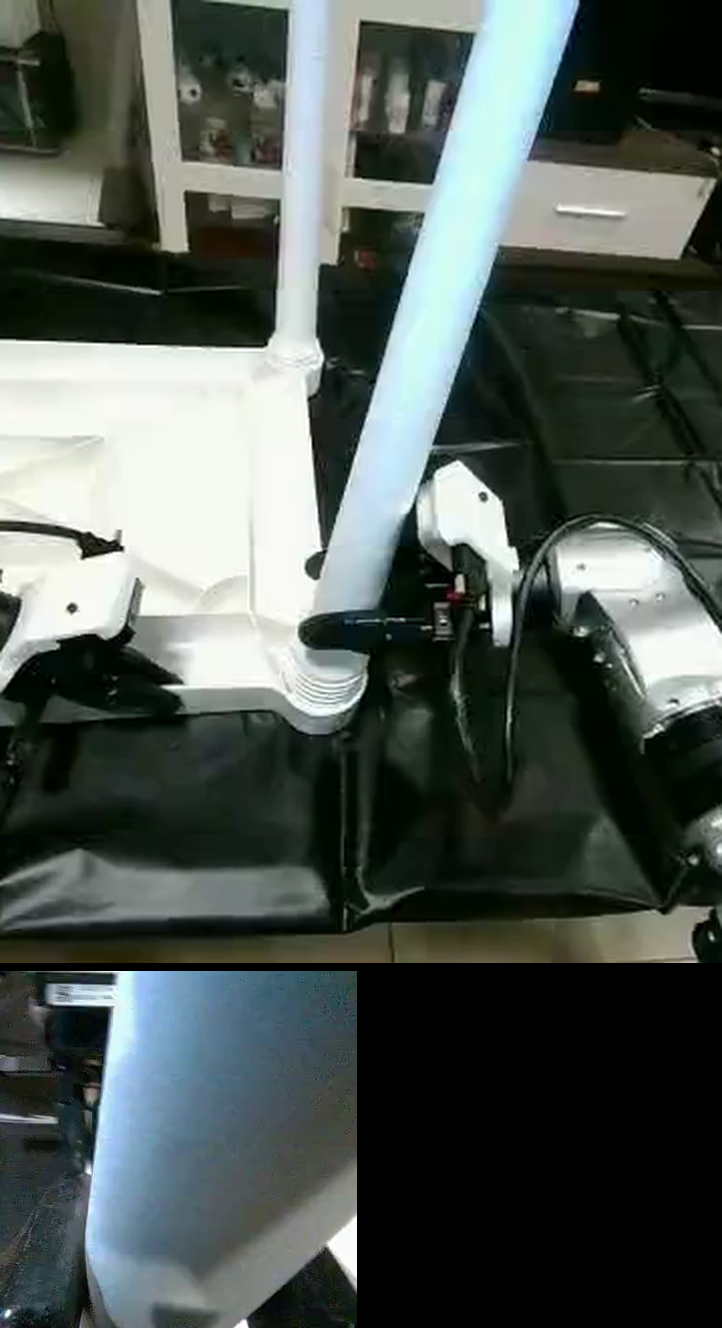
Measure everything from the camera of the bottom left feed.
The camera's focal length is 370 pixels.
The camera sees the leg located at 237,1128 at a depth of 4.5 cm.
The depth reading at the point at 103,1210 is 6.1 cm.
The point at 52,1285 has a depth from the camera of 6.1 cm.
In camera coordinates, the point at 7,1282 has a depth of 6.0 cm.
